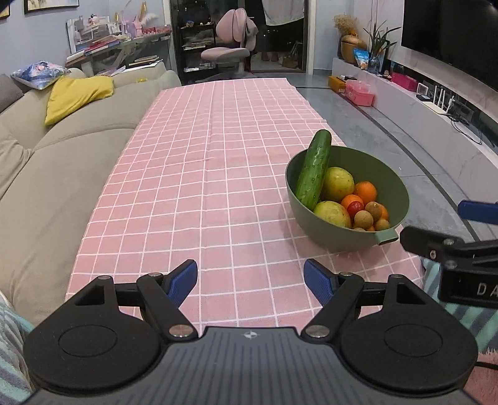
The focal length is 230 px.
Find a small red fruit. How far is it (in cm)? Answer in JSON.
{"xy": [355, 206], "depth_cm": 31.2}
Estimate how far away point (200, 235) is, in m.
0.353
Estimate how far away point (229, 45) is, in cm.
205.9
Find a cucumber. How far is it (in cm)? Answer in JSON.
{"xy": [314, 171], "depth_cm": 31.6}
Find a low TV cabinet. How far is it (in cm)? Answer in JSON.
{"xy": [436, 125], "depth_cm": 111.7}
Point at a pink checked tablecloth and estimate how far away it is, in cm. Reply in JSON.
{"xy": [202, 174], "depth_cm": 45.7}
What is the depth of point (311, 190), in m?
0.308
